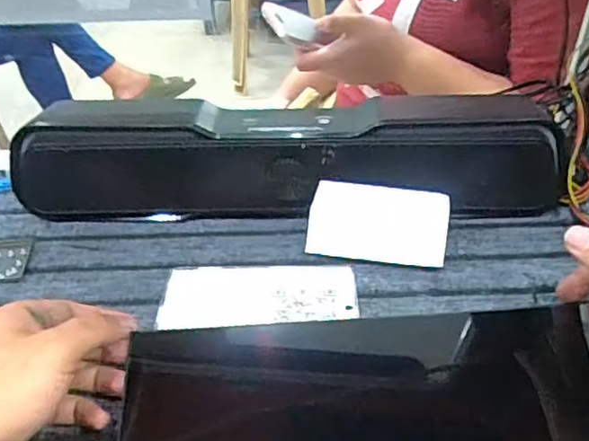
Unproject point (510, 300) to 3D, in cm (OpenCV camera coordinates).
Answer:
(15.2, 5.6, 42.6)

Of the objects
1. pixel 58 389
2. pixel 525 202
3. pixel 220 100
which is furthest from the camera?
pixel 220 100

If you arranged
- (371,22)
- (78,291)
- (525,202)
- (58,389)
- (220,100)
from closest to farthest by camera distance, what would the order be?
(58,389)
(78,291)
(525,202)
(371,22)
(220,100)

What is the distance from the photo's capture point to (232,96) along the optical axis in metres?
2.309

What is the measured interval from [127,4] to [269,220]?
204mm

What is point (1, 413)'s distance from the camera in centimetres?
27.2

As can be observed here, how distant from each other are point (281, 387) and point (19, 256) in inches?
13.81

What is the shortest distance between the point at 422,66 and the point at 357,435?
17.19 inches

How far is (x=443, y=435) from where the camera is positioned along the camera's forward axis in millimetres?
718

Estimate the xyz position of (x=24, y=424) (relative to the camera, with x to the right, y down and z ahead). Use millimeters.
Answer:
(-123, 93, 280)

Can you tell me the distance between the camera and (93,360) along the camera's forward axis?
0.378m

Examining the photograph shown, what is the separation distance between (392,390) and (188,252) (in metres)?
0.367

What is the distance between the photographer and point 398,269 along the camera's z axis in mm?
455

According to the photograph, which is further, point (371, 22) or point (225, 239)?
point (371, 22)

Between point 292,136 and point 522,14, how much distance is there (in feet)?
1.075

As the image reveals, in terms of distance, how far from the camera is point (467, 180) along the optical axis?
0.501 m

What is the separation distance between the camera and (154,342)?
0.665m

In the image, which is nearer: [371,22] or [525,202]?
[525,202]

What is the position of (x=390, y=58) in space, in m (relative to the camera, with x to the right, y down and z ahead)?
(0.110, -0.184, 0.693)

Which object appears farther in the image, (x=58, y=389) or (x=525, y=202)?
(x=525, y=202)

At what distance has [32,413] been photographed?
11.13 inches

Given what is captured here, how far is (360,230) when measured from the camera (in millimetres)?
458

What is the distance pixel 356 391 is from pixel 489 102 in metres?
0.389
